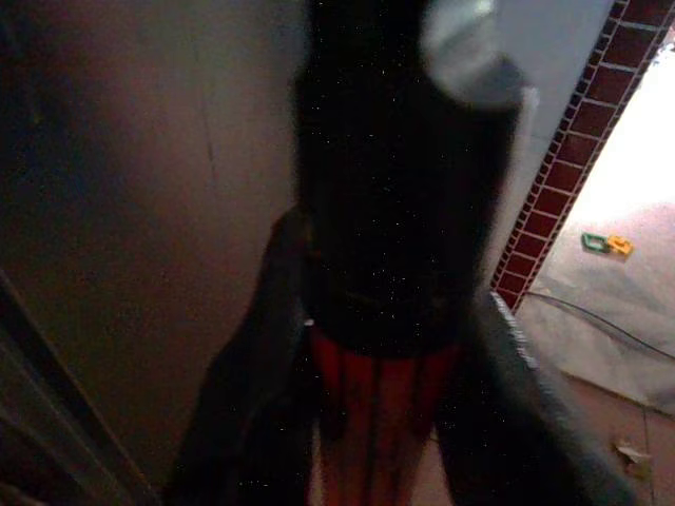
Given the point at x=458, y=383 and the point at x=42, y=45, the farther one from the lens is the point at x=42, y=45.
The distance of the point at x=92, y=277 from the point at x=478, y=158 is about 11 inches.
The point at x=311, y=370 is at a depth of 3 inches.
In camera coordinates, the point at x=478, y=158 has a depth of 2 inches.
